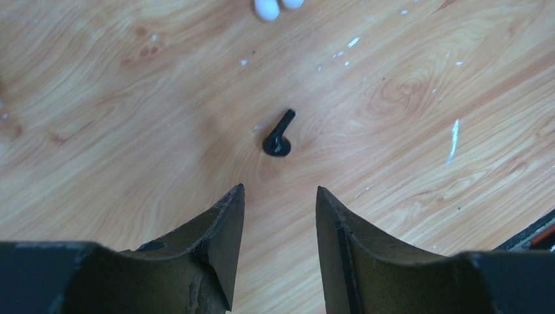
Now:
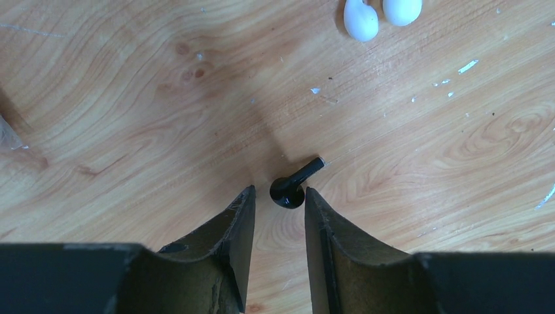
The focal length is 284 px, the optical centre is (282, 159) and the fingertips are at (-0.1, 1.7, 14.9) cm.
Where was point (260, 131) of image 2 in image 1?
[204, 97]
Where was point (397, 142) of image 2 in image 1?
[316, 104]
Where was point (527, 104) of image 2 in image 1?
[406, 71]
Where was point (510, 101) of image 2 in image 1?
[393, 68]
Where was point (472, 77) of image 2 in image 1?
[359, 50]
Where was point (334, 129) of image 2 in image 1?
[263, 94]
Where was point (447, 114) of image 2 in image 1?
[349, 79]
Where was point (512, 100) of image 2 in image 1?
[394, 67]
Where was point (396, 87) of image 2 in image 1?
[305, 59]
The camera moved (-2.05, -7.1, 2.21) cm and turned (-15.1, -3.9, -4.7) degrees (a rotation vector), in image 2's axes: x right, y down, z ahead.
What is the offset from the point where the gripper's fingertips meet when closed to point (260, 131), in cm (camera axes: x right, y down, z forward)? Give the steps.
Same point in image 1: (204, 97)
Lens distortion: small
Corrected for the turn = (204, 97) rotated by (15.1, 3.9, 4.7) degrees = (227, 7)
Parallax in y = 7 − 131 = -124 px
Pixels from centre = 7 − 159 = -152 px
Depth = (focal length × move down − pixels from centre × move ahead) ÷ parallax = (284 × (-7.1) − (-152) × 2.21) ÷ (-124) = (-2016.4 − (-335.92)) ÷ (-124) = -1680.48 ÷ (-124) = 13.6 cm
Right of the camera = (x − centre x) × depth ÷ focal length = (260 − 282) × 13.6 ÷ 284 = -1.1 cm
Down from the camera = (y − centre y) × depth ÷ focal length = (131 − 159) × 13.6 ÷ 284 = -1.3 cm
Offset = (right, down, depth) − fingertips = (-1.1, -1.3, 13.6) − (-0.1, 1.7, 14.9) = (-1.0, -3.0, -1.3) cm
Between the fingers? no
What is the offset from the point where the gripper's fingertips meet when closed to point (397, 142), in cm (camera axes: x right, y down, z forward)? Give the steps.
Same point in image 1: (316, 104)
Lens distortion: small
Corrected for the turn = (316, 104) rotated by (15.1, 3.9, 4.7) degrees = (348, 23)
Parallax in y = 23 − 142 = -119 px
Pixels from centre = 23 − 159 = -136 px
Depth = (focal length × move down − pixels from centre × move ahead) ÷ parallax = (284 × (-7.1) − (-136) × 2.21) ÷ (-119) = (-2016.4 − (-300.56)) ÷ (-119) = -1715.84 ÷ (-119) = 14.4 cm
Right of the camera = (x − centre x) × depth ÷ focal length = (397 − 282) × 14.4 ÷ 284 = 5.8 cm
Down from the camera = (y − centre y) × depth ÷ focal length = (142 − 159) × 14.4 ÷ 284 = -0.9 cm
Offset = (right, down, depth) − fingertips = (5.8, -0.9, 14.4) − (-0.1, 1.7, 14.9) = (5.9, -2.6, -0.5) cm
Between the fingers? no
